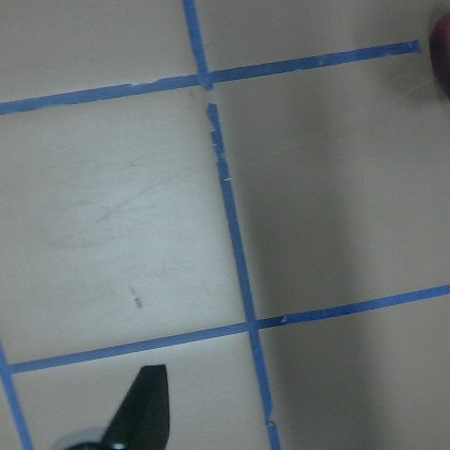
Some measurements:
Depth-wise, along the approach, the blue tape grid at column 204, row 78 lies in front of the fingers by 11.2 inches.
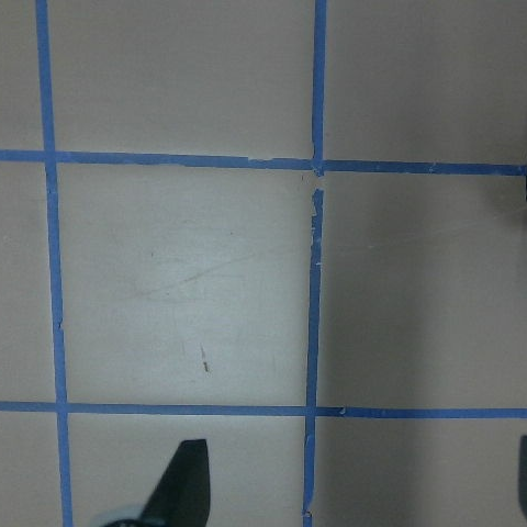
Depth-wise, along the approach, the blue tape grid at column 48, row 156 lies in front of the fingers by 12.0 inches.
